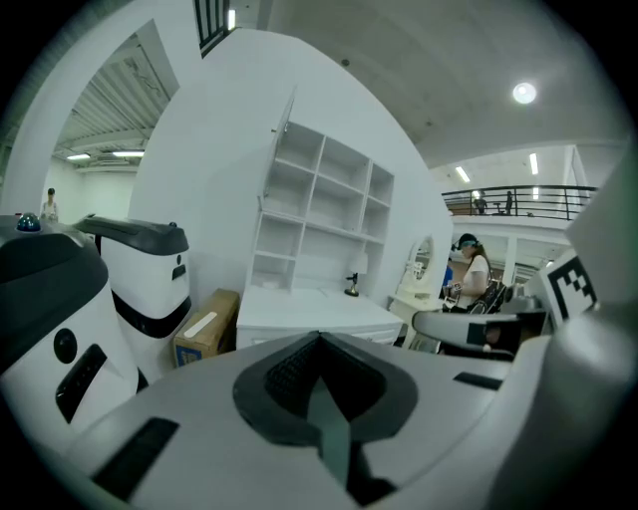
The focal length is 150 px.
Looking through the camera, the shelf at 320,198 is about 120.2 cm away.
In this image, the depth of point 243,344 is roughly 56.1 cm.
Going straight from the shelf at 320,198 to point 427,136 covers 456.4 cm.
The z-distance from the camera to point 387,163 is 137.8 cm.
